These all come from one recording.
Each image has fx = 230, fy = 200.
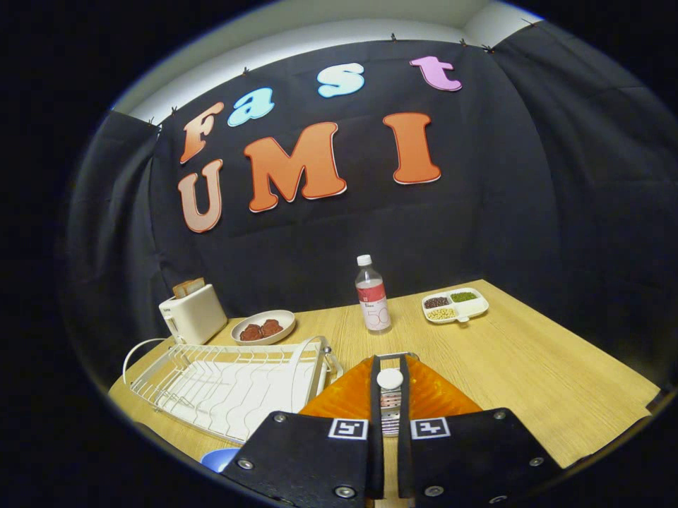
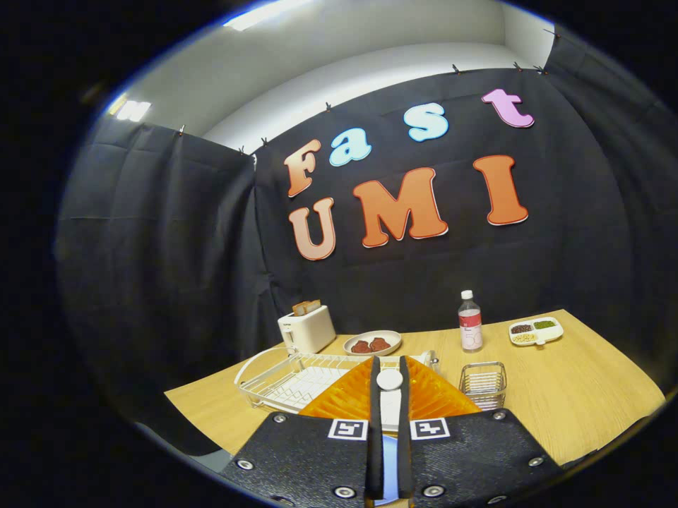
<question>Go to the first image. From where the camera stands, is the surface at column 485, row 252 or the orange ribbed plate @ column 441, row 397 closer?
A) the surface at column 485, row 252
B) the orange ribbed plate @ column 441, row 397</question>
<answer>B)</answer>
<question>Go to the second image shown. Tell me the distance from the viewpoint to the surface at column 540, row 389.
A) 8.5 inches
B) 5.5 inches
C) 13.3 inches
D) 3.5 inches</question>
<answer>A)</answer>
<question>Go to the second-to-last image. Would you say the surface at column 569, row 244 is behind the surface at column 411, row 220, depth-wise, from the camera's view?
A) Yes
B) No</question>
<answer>B)</answer>
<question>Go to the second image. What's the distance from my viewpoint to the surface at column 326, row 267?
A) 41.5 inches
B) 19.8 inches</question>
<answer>A)</answer>
